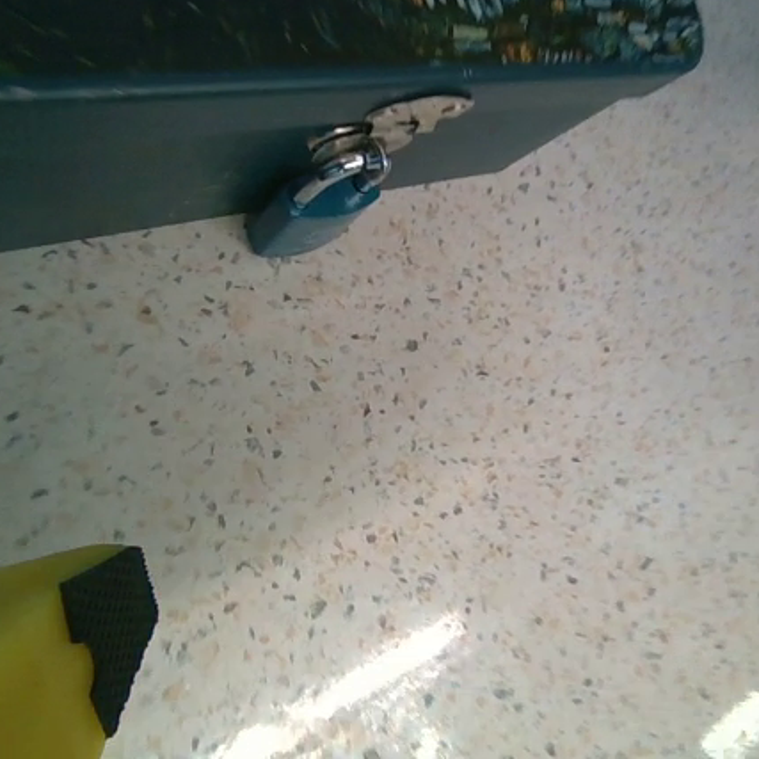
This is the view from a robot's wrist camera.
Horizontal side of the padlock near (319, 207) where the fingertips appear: right
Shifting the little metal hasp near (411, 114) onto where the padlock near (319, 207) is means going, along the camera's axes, 22mm left, 13mm down and 24mm forward.
